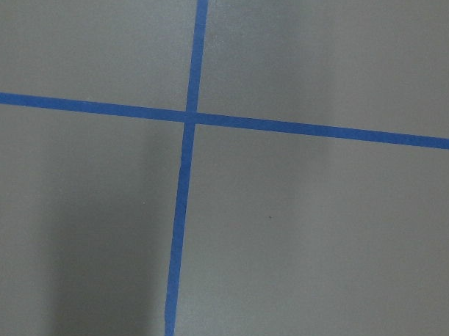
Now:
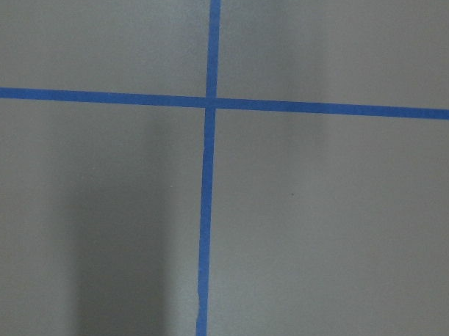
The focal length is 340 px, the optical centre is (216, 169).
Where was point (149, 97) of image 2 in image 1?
[126, 108]
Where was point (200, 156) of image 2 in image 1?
[176, 173]
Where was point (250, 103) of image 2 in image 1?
[231, 120]
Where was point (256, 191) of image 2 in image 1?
[233, 213]
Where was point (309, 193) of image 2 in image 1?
[289, 218]
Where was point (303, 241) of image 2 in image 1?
[280, 269]
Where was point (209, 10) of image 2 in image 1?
[195, 22]
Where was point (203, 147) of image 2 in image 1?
[180, 164]
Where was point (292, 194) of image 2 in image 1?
[271, 218]
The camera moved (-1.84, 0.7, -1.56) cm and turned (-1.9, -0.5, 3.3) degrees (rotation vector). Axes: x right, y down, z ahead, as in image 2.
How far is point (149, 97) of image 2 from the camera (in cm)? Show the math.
Match in image 1: (126, 108)
Lens distortion: small
With the camera's turn undone = (126, 108) rotated by (1.9, 0.5, -3.3) degrees = (125, 102)
Parallax in x = 125 − 149 = -24 px
Pixels from centre = 125 − 216 = -91 px
Depth = (focal length × move right − pixels from centre × move ahead) / parallax = (340 × (-1.84) − (-91) × (-1.56)) / (-24) = (-625.6 − 141.96) / (-24) = -767.56 / (-24) = 32.0 cm
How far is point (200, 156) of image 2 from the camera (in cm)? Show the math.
Match in image 1: (176, 173)
Lens distortion: small
With the camera's turn undone = (176, 173) rotated by (1.9, 0.5, -3.3) degrees = (179, 164)
Parallax in x = 179 − 200 = -21 px
Pixels from centre = 179 − 216 = -37 px
Depth = (focal length × move right − pixels from centre × move ahead) / parallax = (340 × (-1.84) − (-37) × (-1.56)) / (-21) = (-625.6 − 57.72) / (-21) = -683.32 / (-21) = 32.5 cm
